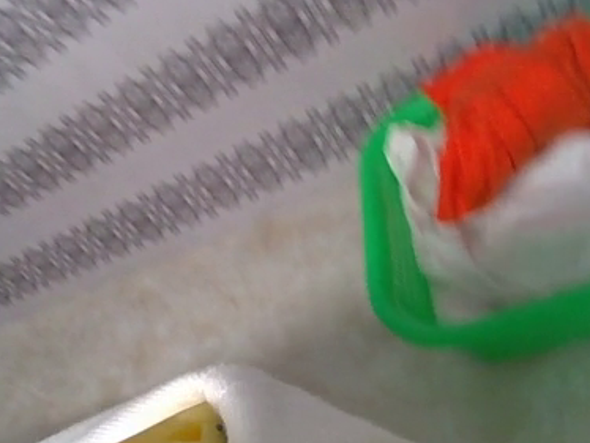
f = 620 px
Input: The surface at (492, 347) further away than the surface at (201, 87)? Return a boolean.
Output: False
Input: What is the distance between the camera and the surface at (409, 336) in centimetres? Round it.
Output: 43
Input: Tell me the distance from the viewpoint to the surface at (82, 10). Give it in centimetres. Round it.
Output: 58
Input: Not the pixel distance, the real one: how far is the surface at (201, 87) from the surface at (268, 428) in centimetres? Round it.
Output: 59
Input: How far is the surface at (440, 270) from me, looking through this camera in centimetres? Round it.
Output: 50
